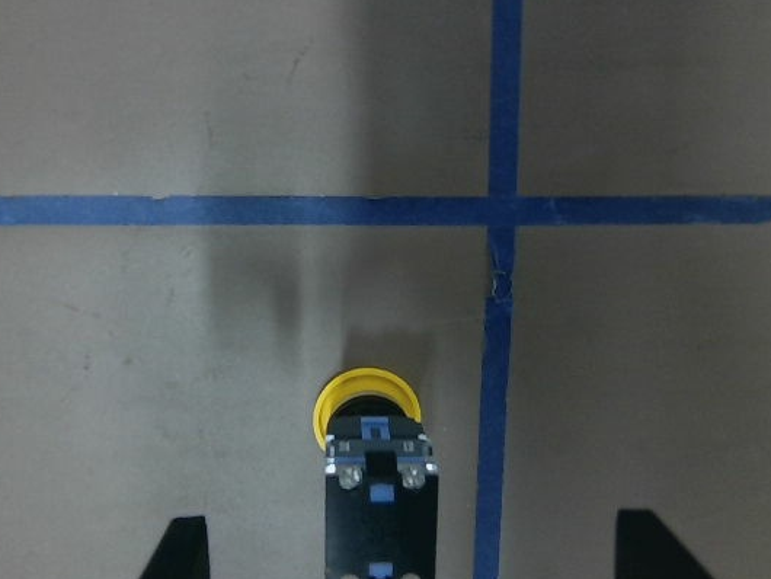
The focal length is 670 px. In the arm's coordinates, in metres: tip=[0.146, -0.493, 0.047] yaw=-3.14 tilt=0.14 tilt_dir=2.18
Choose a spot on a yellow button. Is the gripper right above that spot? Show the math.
Yellow button: pixel (381, 495)
Where the gripper would land: (406, 528)
Offset right in the picture ≈ -0.006 m
Offset up in the picture ≈ 0.010 m
Picture right, in the arm's axes = (cos(yaw), sin(yaw)) = (cos(-3.14), sin(-3.14)) = (-1.000, -0.002)
Picture up, in the arm's axes = (-sin(yaw), cos(yaw)) = (0.002, -1.000)
Move = offset right * picture right + offset up * picture up = -0.006 * (-1.000, -0.002) + 0.010 * (0.002, -1.000) = (0.006, -0.010) m
Goal = tip + move = (0.146, -0.493) + (0.006, -0.010) = (0.152, -0.503) m
Distance to move = sqrt(0.006^2 + (-0.010)^2) = 0.012 m
Lined up (within 0.02 m)? 0.012 < 0.02, so yes
